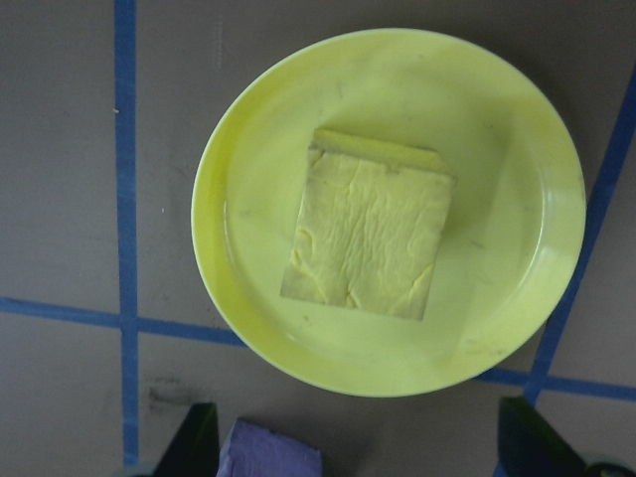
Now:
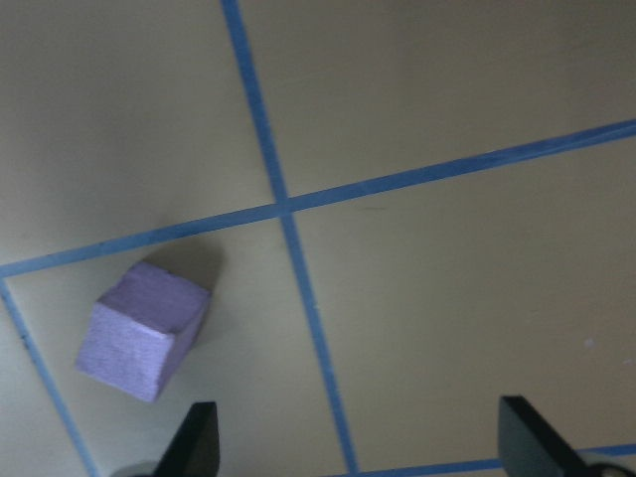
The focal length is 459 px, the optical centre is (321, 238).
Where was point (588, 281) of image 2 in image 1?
[42, 435]
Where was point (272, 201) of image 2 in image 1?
out of view
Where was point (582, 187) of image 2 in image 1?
[34, 352]
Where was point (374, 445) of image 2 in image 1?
out of view
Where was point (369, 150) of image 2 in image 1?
out of view
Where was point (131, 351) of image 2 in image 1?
out of view
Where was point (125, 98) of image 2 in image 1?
out of view
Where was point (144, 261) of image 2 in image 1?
out of view
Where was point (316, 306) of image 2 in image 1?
out of view
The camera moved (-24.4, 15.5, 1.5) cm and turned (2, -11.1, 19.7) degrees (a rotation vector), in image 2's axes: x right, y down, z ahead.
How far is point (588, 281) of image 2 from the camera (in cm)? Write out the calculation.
Match in image 1: (42, 435)
Lens distortion: small
Without the rotation = (42, 435) rotated by (-2, 11.1, -19.7) degrees = (224, 502)
Disparity in x = 224 - 588 = -364 px
Pixels from centre = 224 - 321 = -97 px
Depth = (focal length * move right - pixels from centre * move ahead) / disparity = (459 * (-24.4) - (-97) * 1.5) / (-364) = (-11199.6 - (-145.5)) / (-364) = -11054.1 / (-364) = 30.4 cm
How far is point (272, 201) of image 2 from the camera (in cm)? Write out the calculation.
Match in image 1: out of view, so can't triangulate
Depth: about 30.8 cm
